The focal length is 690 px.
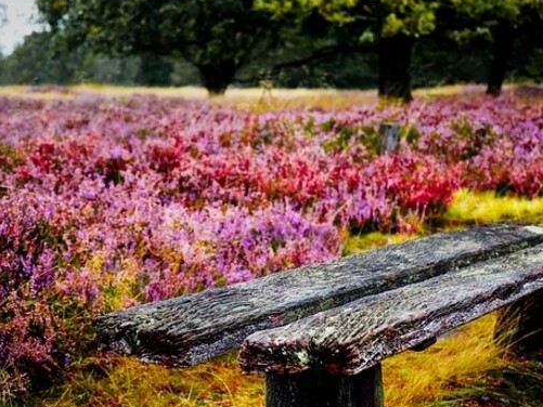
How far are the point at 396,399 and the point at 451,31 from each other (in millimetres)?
15011

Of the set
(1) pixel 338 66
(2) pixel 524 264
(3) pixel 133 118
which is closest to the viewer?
(2) pixel 524 264

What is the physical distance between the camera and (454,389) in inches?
108

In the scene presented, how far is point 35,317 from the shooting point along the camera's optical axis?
2.65m

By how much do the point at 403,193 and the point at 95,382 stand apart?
371 cm

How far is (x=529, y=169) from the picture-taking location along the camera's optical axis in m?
6.83

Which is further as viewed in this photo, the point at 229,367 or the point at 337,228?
the point at 337,228

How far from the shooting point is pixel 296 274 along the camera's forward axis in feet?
7.62

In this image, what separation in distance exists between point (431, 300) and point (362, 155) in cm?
569

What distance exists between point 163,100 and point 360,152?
7.62 metres

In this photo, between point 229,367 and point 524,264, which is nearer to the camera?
point 524,264

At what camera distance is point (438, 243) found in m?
2.90

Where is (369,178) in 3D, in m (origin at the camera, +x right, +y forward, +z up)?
(0.91, 6.37, 0.24)

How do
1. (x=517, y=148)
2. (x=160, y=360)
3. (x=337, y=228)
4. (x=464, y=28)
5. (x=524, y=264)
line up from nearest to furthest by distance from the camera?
(x=160, y=360), (x=524, y=264), (x=337, y=228), (x=517, y=148), (x=464, y=28)

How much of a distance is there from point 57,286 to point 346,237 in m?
2.67

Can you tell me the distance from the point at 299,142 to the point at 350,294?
5673 mm

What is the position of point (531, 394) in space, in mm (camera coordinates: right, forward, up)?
(1077, 2810, -792)

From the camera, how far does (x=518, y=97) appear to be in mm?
15154

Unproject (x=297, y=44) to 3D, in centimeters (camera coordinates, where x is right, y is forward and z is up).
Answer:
(82, 2173, 502)

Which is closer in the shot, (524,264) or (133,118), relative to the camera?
(524,264)

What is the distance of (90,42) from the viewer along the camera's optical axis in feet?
70.4

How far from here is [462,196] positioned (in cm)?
624

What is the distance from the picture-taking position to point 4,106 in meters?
12.1
